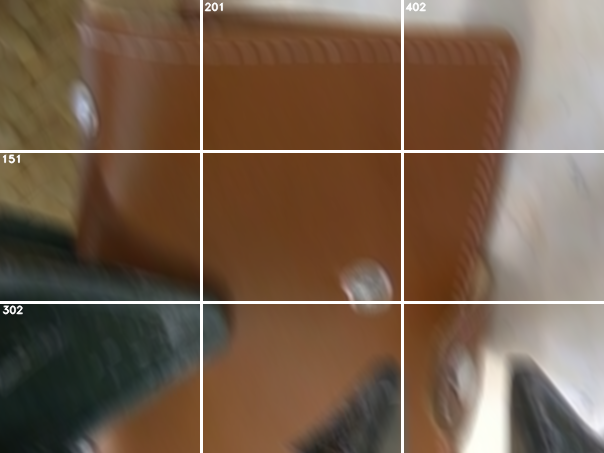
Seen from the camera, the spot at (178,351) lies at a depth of 156 mm.
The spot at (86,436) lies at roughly 148 mm from the camera.
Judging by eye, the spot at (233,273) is 158 mm from the camera.
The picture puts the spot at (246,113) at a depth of 143 mm.
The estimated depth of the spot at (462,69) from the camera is 153 mm.
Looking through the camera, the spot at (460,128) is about 158 mm away.
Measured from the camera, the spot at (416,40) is 147 mm away.
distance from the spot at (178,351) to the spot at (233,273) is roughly 17 mm
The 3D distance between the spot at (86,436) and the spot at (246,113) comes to 61 mm.
